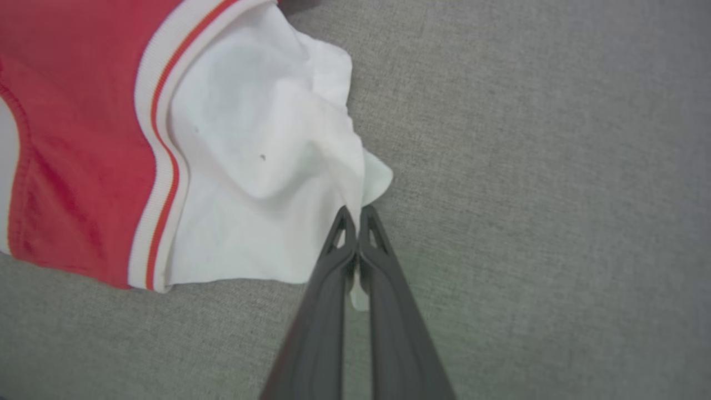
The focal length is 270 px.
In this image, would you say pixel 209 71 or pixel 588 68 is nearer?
pixel 209 71

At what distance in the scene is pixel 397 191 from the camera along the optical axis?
0.432ft

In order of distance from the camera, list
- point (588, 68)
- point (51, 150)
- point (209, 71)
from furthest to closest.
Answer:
point (588, 68) → point (51, 150) → point (209, 71)

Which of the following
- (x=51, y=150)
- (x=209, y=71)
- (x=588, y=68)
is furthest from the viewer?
(x=588, y=68)

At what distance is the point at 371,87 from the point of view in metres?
0.141

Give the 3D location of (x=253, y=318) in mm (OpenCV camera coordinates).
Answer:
(-46, 55, 122)

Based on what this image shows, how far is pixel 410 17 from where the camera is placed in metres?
0.152

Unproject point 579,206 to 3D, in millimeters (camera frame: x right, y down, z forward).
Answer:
(115, 5, 135)

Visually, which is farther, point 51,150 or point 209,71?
point 51,150

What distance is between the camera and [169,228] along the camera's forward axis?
12.6 cm

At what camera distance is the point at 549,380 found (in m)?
0.120

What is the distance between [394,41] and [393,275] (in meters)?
0.131

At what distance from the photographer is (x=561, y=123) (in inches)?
5.66

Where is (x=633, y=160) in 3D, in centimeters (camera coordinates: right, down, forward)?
(15.4, -2.0, 14.2)

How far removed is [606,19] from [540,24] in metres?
0.053

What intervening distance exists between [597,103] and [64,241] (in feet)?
0.956

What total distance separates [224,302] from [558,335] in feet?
0.514

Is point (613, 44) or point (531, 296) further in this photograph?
point (613, 44)

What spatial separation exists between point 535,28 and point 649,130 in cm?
8.9

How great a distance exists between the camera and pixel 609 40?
161 millimetres

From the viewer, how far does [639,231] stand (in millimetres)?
133

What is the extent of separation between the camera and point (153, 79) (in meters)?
0.109
